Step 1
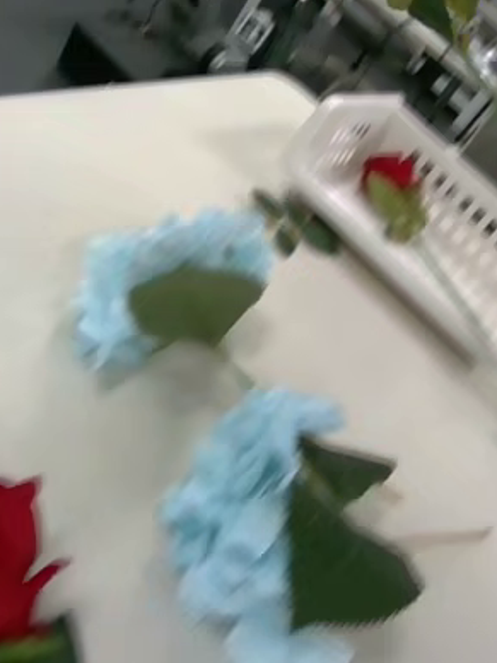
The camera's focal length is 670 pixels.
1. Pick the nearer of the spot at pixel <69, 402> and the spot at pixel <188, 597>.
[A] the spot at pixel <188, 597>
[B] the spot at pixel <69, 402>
[A]
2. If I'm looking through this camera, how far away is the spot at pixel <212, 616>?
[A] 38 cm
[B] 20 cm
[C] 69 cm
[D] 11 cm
[A]
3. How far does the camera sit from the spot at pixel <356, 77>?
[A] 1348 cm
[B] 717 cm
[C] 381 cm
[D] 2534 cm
[C]
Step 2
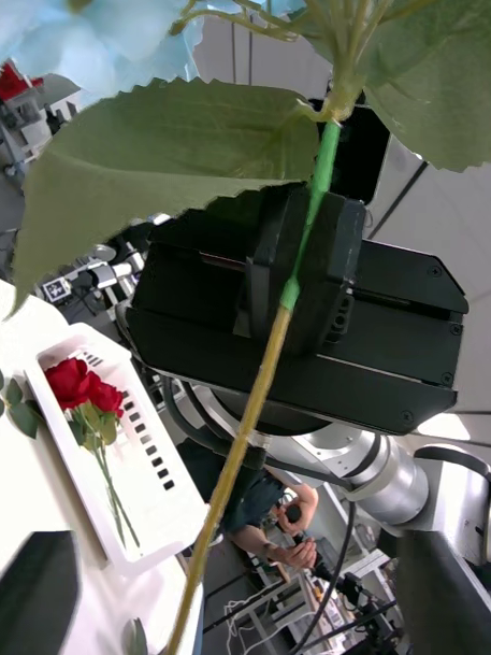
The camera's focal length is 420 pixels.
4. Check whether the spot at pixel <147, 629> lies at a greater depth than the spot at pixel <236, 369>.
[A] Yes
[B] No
[A]
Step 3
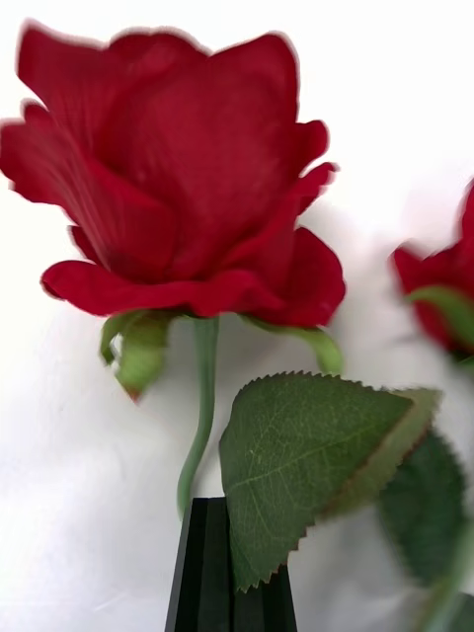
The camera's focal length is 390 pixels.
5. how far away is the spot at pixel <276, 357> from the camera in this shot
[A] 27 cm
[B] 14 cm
[B]
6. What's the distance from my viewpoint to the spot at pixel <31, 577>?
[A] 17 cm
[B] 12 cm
[B]
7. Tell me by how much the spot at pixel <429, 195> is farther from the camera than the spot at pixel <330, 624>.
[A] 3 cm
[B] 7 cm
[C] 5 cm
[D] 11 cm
[C]
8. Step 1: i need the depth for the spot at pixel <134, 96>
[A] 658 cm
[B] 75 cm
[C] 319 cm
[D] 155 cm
[B]
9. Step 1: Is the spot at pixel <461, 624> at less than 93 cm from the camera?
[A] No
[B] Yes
[B]
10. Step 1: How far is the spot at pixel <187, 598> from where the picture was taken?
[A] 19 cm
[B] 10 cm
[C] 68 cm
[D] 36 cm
[D]
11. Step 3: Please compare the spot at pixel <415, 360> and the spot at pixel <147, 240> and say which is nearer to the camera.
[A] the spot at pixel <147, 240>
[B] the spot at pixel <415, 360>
[A]
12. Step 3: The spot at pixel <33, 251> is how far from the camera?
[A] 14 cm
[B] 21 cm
[A]
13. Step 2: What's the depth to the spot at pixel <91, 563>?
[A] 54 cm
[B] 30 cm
[A]
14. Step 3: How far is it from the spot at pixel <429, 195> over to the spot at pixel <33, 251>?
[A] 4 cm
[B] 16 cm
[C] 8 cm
[B]
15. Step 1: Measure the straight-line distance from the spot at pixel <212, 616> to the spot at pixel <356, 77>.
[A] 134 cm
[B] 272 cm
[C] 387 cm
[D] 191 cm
[C]
